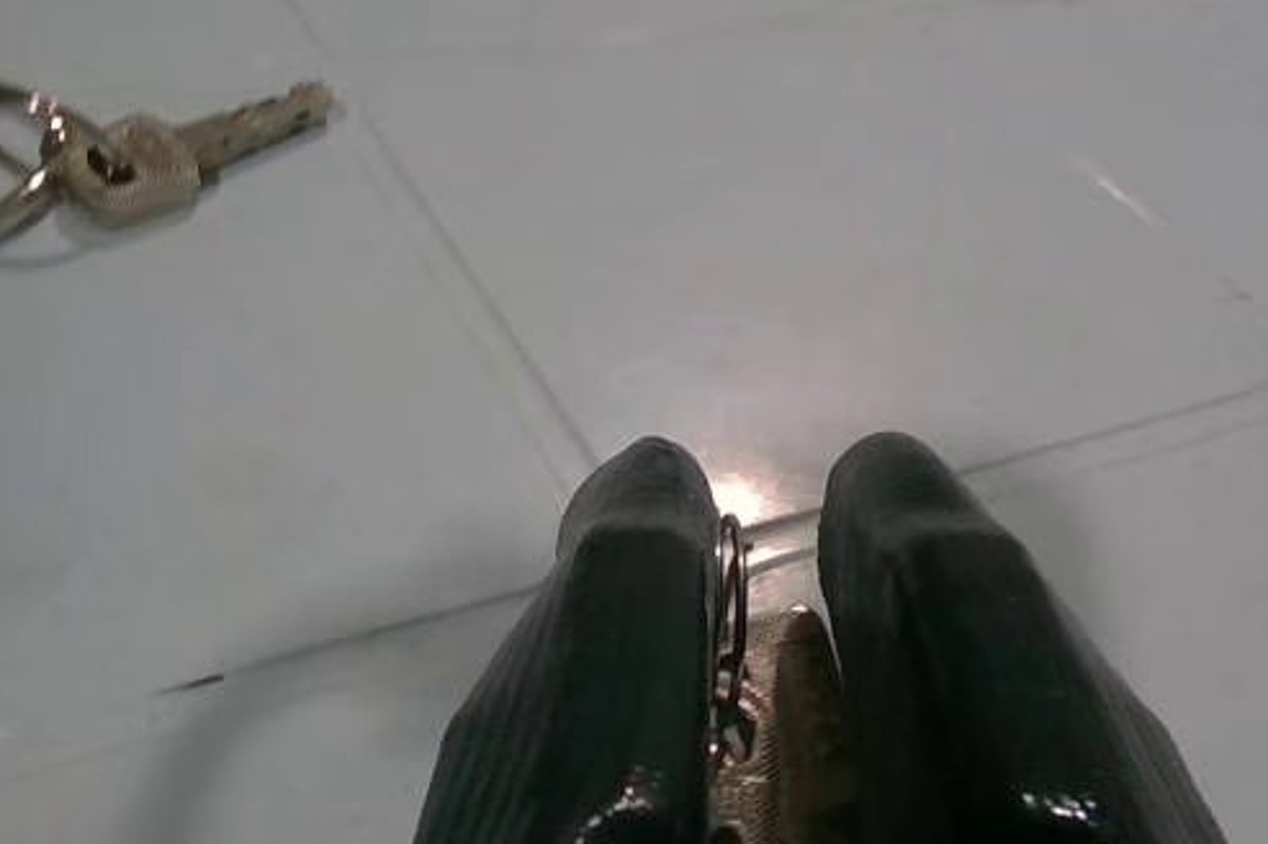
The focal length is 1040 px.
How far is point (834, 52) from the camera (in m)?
0.208
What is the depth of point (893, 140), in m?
0.191
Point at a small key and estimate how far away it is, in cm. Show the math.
Pixel: (153, 173)
Endpoints: (68, 189), (330, 107)
Apparent size = √((330 - 68)² + (189 - 107)²) = 275 px
True size ≈ 4.3 cm
Depth = focal length × true size / apparent size = 1040 × 4.3 / 275 = 16.3 cm
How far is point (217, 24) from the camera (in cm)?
19.0
